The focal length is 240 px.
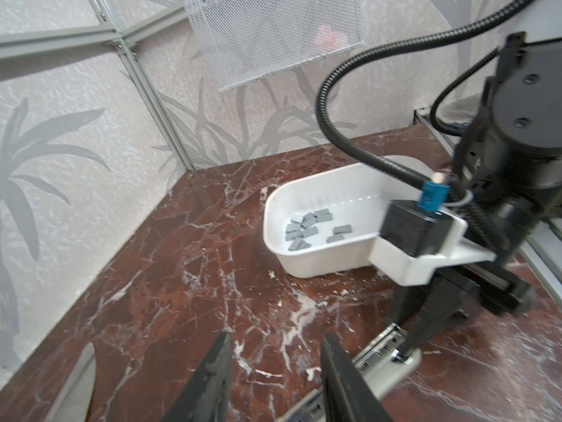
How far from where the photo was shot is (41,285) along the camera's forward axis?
17.05 inches

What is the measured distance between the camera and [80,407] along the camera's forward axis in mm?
285

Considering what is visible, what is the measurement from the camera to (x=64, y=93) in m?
0.51

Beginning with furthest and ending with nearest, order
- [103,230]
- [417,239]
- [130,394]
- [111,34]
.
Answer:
[111,34] → [103,230] → [130,394] → [417,239]

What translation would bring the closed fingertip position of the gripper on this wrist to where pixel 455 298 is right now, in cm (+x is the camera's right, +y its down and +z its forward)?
(13.8, 1.3, 9.3)

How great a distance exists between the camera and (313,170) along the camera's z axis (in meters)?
0.56

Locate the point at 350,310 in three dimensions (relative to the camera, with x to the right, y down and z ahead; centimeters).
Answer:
(8.4, 11.3, 28.9)

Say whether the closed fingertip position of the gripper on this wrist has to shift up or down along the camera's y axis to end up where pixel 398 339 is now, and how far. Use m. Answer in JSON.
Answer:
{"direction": "down", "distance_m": 0.061}

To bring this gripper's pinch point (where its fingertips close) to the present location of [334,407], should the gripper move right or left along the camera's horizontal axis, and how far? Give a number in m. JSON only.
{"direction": "right", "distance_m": 0.020}

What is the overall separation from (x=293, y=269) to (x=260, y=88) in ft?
1.75

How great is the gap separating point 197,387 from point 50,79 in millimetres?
695

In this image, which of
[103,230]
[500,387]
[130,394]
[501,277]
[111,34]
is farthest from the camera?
[111,34]

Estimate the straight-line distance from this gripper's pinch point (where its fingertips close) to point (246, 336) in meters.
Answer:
0.23

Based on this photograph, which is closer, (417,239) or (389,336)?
(417,239)

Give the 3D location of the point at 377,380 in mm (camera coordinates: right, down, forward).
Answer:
(86, 141, 213)

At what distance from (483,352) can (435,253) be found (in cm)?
14.9

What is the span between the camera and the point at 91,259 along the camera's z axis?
517 millimetres

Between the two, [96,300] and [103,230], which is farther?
[103,230]

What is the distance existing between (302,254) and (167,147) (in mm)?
682

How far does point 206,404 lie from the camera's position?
0.06 meters

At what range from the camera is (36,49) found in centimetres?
44.0

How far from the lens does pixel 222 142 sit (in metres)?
0.78

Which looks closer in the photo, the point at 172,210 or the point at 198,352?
the point at 198,352

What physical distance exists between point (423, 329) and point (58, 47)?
761 millimetres

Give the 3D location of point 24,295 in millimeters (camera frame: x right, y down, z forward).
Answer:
(-455, 141, 410)

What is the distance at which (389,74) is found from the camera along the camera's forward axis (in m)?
0.60

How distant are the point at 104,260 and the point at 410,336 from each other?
599 mm
